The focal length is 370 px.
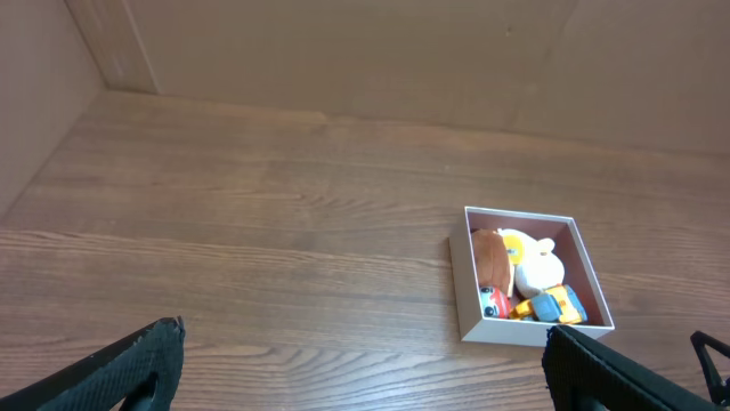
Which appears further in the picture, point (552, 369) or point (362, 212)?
point (362, 212)

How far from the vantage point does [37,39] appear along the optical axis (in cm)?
61.8

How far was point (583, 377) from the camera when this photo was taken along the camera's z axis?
0.260 ft

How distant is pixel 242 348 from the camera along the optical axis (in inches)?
20.36

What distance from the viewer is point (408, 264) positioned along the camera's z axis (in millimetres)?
635

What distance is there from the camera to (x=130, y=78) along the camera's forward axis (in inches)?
30.83

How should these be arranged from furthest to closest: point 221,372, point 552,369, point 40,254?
point 40,254, point 221,372, point 552,369

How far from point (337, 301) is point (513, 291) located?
29.4cm

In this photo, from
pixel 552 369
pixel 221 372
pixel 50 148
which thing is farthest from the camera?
pixel 50 148

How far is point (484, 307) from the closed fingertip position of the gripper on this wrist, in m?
0.479

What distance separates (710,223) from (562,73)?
45.2 centimetres

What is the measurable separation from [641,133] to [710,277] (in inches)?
14.51

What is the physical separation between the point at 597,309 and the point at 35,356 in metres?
0.768

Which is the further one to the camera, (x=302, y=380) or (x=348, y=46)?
(x=348, y=46)

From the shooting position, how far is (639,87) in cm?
79.1

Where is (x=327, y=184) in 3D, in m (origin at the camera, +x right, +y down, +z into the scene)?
(-0.077, -0.042, 0.719)

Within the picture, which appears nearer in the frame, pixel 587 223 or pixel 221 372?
pixel 221 372

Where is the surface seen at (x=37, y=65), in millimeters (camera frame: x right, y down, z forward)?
(-564, -239, 625)

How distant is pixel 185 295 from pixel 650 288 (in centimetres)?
79.7

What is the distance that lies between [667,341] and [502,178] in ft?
1.301

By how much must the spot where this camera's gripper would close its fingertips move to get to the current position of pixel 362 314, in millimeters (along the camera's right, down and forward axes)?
(-8, 133, 475)

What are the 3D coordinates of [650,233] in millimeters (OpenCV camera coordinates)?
(577, 56, 748)

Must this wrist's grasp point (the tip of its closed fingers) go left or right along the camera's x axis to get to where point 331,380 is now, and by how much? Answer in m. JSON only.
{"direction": "left", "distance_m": 0.049}

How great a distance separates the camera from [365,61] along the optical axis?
2.457 feet

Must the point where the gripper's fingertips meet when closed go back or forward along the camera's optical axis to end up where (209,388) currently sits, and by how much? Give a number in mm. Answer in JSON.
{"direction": "forward", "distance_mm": 386}

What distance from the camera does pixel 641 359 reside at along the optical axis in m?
0.581

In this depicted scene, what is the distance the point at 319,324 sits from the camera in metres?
0.552
